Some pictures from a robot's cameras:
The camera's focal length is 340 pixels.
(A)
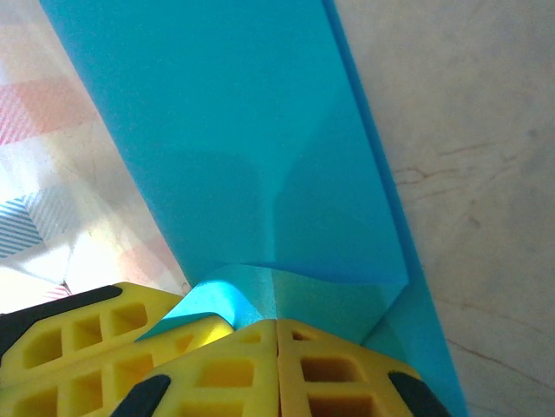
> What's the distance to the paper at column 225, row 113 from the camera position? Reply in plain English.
Depth: 7.1 centimetres.
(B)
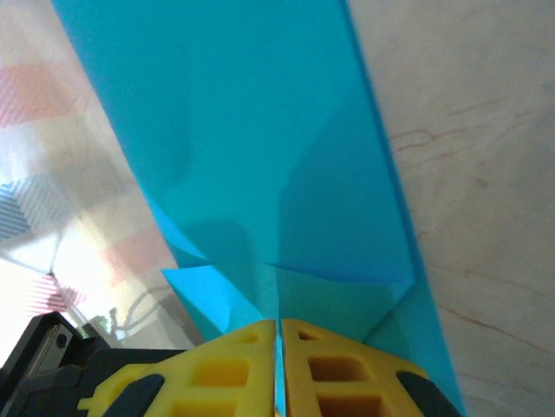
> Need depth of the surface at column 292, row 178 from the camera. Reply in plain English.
Looks like 6.7 centimetres.
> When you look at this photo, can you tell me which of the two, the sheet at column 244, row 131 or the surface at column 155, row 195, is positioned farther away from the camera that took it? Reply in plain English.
That's the surface at column 155, row 195.
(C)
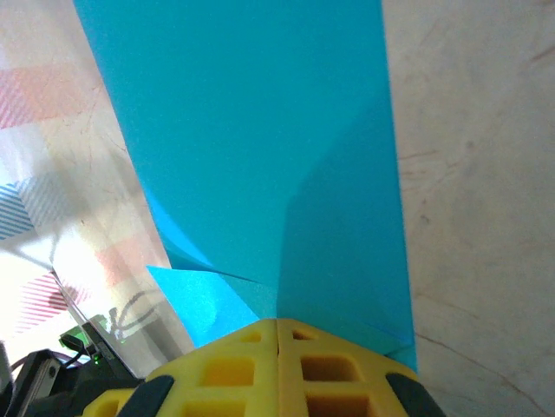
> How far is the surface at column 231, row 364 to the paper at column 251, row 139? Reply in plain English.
I get 4.7 centimetres.
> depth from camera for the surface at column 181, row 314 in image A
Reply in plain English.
10.3 centimetres.
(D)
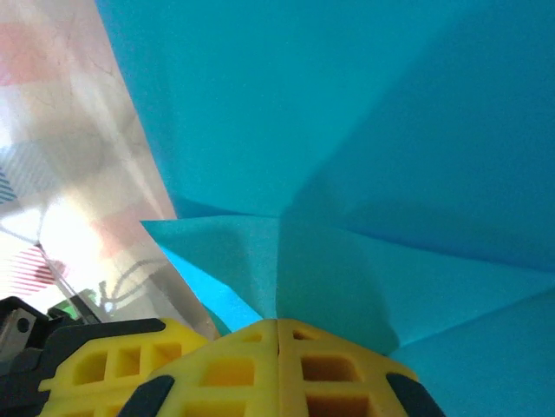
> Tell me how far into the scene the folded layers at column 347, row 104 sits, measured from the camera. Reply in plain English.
Roughly 5.0 centimetres from the viewpoint.
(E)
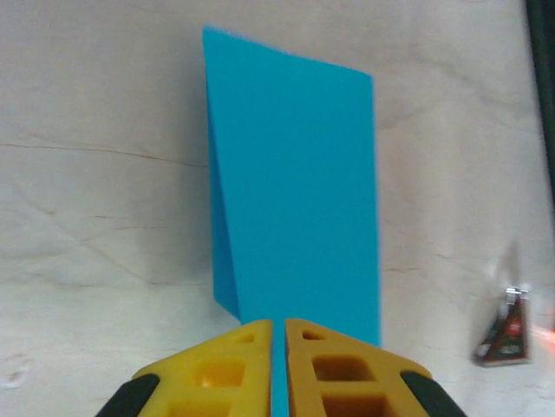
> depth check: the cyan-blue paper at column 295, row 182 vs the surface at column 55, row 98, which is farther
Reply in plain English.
That's the cyan-blue paper at column 295, row 182.
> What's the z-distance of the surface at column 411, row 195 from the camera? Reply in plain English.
Roughly 19.9 centimetres from the viewpoint.
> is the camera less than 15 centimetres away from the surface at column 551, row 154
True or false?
false
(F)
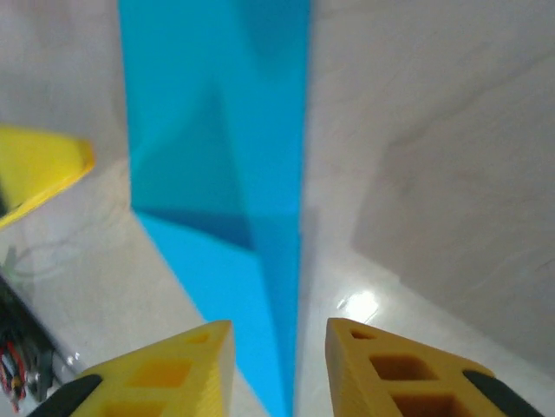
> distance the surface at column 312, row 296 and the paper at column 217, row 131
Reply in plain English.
Best guess: 7.9 centimetres.
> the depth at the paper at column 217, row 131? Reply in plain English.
Depth: 14.6 centimetres.
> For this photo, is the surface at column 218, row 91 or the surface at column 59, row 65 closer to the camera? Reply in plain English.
The surface at column 218, row 91, by the look of it.
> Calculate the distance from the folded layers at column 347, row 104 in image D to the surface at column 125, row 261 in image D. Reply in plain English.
Best guess: 17.3 centimetres.
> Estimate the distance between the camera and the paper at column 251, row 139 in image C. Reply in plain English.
I'd estimate 7.1 centimetres.
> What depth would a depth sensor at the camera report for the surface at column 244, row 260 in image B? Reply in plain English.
Somewhere near 9.3 centimetres.
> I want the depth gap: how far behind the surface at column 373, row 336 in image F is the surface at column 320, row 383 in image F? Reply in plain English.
Looks like 5.5 centimetres.
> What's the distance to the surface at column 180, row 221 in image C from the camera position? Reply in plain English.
Around 11.3 centimetres.
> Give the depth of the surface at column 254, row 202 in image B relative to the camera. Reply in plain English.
7.9 centimetres, roughly.
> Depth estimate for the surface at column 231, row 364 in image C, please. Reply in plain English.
The surface at column 231, row 364 in image C sits about 7.1 centimetres away.
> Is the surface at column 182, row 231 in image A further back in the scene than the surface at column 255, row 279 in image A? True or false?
true
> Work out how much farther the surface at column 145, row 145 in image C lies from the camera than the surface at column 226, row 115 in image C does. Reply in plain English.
By about 3.7 centimetres.
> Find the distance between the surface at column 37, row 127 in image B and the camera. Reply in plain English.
I'd estimate 21.4 centimetres.
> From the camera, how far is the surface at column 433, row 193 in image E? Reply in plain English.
Depth: 20.8 centimetres.
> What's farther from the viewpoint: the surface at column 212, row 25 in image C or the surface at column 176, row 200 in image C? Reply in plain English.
That's the surface at column 176, row 200 in image C.
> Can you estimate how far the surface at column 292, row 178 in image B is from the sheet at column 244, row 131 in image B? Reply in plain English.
I get 1.5 centimetres.
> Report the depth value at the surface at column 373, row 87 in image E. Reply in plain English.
That's 17.1 centimetres.
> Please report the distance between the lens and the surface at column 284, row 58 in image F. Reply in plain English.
The camera is 12.1 centimetres from the surface at column 284, row 58 in image F.
